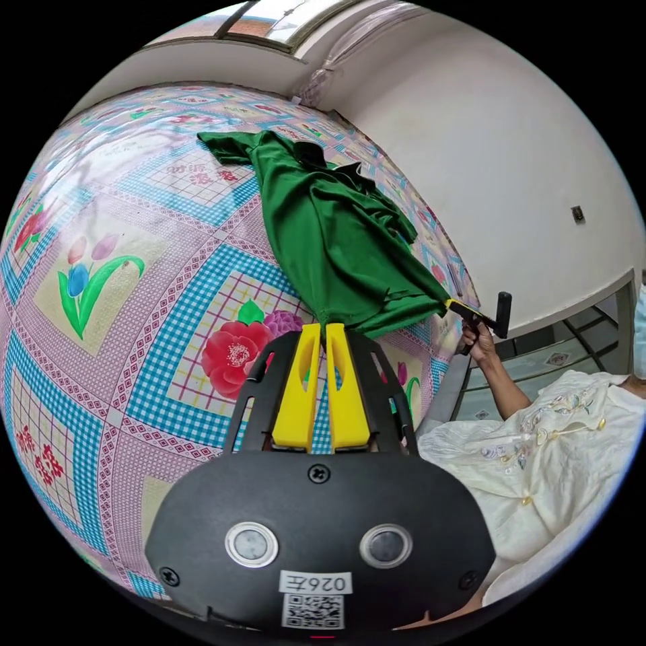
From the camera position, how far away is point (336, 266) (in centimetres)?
31.2

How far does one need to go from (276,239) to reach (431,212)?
1335mm

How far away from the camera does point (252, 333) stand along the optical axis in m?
0.223

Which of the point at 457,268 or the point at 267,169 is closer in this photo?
the point at 267,169

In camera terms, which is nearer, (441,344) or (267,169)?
(267,169)

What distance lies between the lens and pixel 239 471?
0.044 metres

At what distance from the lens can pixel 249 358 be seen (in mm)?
213

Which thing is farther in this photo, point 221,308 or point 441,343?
point 441,343

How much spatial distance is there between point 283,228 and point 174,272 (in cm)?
18.4

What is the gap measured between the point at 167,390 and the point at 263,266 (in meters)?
0.205

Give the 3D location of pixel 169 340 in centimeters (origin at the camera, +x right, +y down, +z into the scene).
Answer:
(-17.1, 1.3, 16.5)

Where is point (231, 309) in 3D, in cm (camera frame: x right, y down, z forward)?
(-11.5, -2.4, 21.6)

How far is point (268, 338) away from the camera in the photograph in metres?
0.234

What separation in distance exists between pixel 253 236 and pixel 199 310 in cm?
15.0

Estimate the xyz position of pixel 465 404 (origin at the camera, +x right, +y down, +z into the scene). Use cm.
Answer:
(199.9, 106.3, 213.6)

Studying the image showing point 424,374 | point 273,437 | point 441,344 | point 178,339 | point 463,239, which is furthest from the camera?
point 463,239

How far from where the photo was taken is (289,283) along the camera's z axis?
0.904 feet

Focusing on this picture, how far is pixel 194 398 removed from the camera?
0.164m

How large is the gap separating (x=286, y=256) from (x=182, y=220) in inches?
6.98

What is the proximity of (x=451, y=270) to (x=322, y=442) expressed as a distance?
108.7cm

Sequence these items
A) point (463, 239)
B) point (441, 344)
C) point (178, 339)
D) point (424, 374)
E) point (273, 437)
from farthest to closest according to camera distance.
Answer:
point (463, 239) → point (441, 344) → point (424, 374) → point (178, 339) → point (273, 437)

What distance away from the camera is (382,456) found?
0.050 meters

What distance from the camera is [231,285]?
22.5 centimetres
